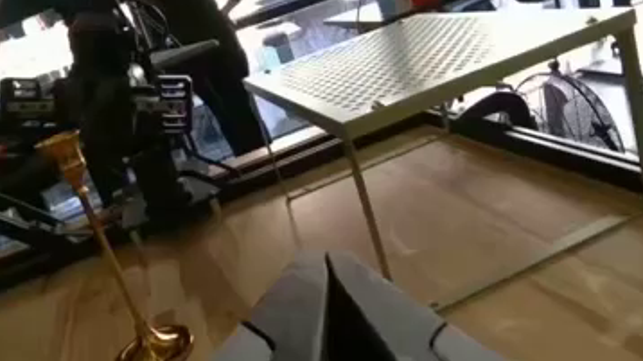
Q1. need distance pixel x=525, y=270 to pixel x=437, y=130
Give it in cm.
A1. 36.9 centimeters

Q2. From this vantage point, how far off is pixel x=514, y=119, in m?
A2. 0.701 meters

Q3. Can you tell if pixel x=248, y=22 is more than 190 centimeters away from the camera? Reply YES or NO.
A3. YES

